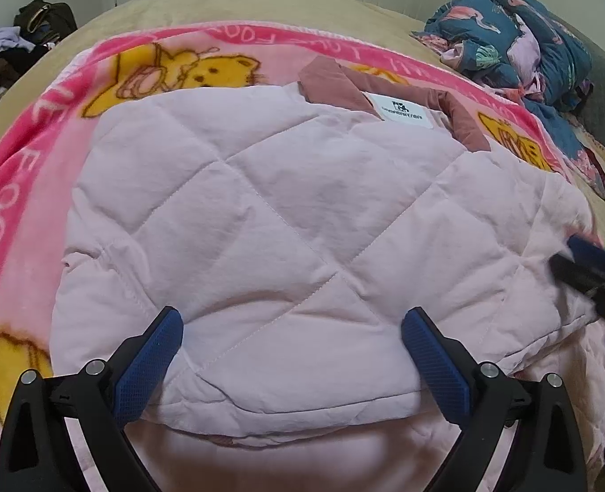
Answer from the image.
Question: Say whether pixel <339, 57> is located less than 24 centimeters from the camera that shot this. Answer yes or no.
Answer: No.

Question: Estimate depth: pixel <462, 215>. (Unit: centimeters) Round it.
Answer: About 12 centimeters.

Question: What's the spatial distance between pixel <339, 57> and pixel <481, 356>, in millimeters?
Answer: About 446 millimeters.

